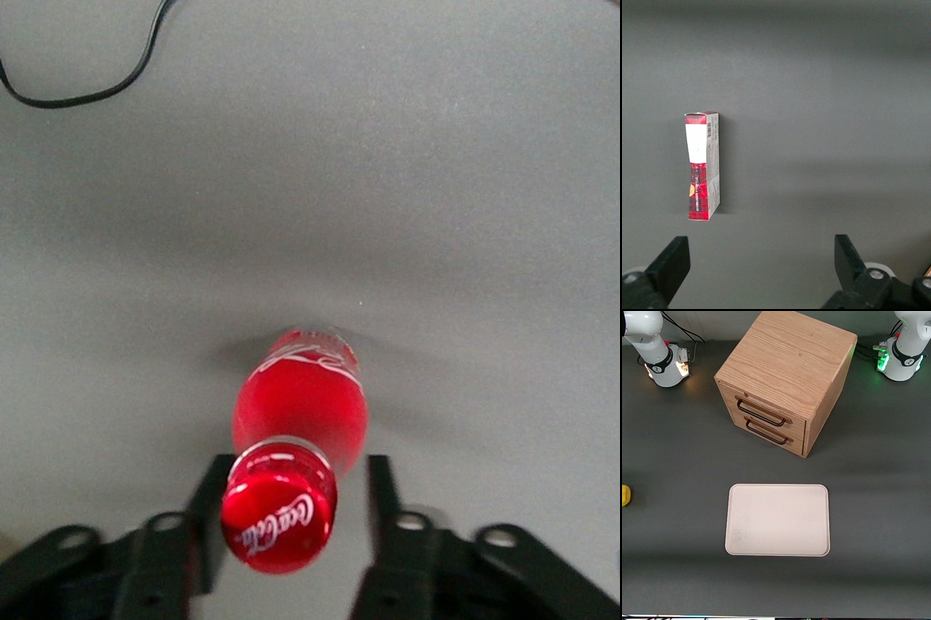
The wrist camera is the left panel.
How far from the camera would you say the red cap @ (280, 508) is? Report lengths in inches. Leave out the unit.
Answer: 4.3
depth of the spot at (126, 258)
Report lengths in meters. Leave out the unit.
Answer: 0.294
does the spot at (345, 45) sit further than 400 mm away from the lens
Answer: No
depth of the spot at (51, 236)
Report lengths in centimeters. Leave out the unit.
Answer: 29.5
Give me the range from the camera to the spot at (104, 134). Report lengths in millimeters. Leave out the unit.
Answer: 288
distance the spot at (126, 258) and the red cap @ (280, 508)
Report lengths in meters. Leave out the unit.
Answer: 0.222
